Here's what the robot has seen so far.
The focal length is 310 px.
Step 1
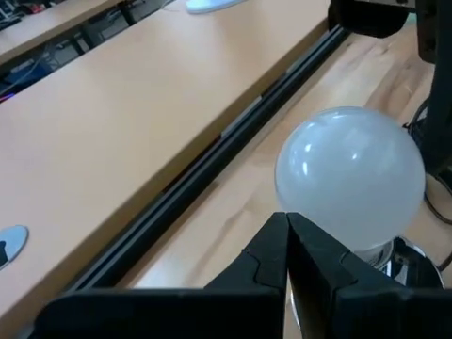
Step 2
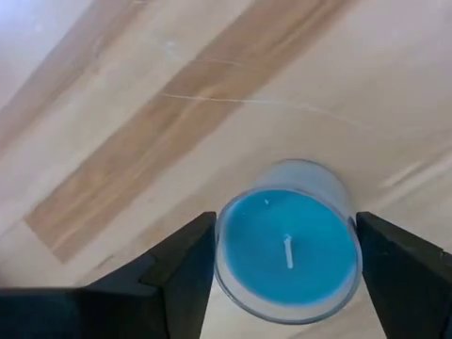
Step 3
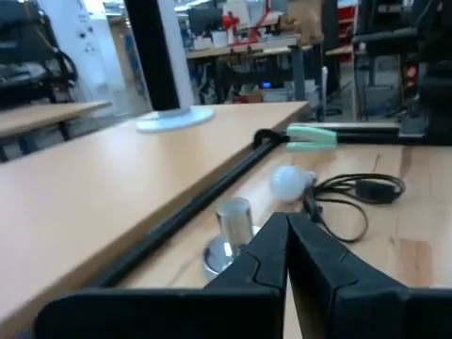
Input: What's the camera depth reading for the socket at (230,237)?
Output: 34.8 cm
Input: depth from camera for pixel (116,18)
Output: 539.1 cm
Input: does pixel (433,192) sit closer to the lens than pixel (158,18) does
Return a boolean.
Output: true
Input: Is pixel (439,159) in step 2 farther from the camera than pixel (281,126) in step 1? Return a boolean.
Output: false
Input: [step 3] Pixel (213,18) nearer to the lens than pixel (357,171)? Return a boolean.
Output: false
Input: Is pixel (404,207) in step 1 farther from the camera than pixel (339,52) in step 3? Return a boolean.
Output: false
